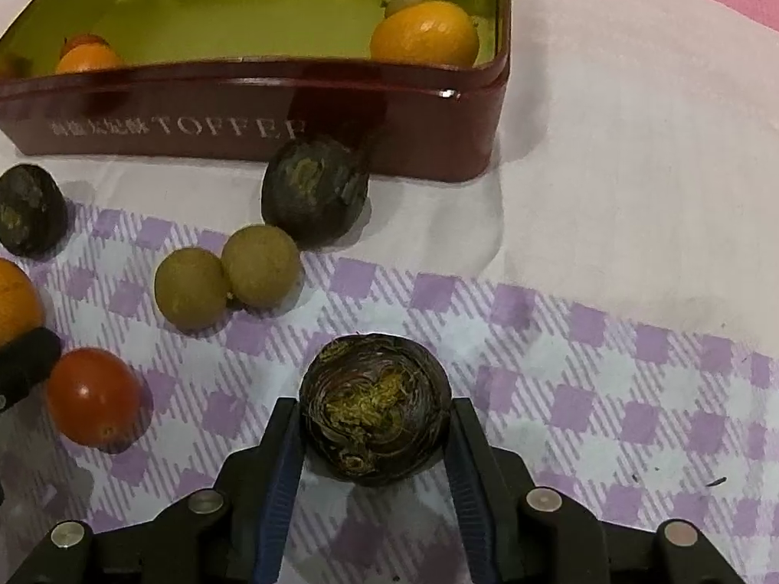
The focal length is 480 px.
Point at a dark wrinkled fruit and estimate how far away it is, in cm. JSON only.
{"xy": [374, 406], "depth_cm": 10.5}
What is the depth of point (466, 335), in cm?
13.9
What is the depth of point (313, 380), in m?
0.113
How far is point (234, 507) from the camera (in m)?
0.078
